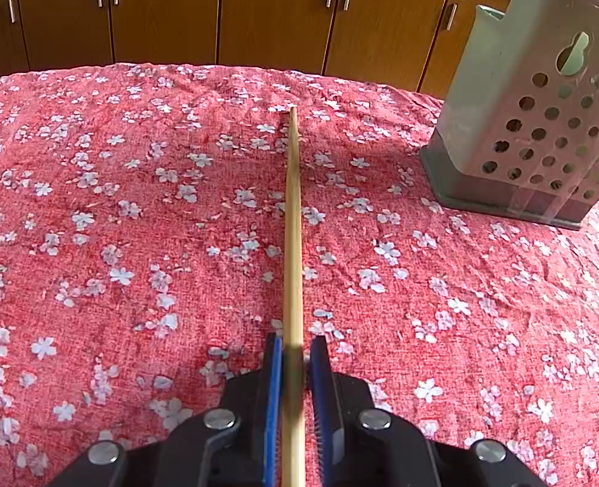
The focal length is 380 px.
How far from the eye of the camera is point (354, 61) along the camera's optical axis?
1.228 meters

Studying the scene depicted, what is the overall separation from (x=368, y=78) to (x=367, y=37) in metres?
0.167

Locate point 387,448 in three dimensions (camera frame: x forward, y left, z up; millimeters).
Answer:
(67, -18, -42)

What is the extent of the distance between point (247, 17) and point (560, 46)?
47.06 inches

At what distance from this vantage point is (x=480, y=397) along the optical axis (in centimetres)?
12.7

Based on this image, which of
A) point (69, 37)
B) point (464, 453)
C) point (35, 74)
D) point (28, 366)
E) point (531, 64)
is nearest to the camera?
point (464, 453)

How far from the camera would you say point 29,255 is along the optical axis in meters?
0.137

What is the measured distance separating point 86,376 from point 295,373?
7.4cm

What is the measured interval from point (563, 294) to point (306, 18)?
1.213 meters

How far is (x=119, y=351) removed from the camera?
119mm

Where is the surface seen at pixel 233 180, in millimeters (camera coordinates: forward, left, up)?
(186, 33, 32)

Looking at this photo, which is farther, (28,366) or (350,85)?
(350,85)

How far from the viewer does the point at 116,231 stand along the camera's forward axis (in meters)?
0.153

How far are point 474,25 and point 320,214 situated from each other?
133 mm

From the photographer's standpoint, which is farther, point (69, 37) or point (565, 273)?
point (69, 37)

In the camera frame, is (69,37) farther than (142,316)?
Yes

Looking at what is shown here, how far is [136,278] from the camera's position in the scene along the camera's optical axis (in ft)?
0.457

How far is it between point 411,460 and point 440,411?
0.069m

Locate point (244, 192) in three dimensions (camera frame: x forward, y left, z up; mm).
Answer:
(182, 27, 25)

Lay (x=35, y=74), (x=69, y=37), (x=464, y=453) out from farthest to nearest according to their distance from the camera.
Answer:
(x=69, y=37), (x=35, y=74), (x=464, y=453)

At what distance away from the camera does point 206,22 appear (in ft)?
3.493

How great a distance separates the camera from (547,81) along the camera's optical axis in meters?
0.136

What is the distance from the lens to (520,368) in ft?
0.450
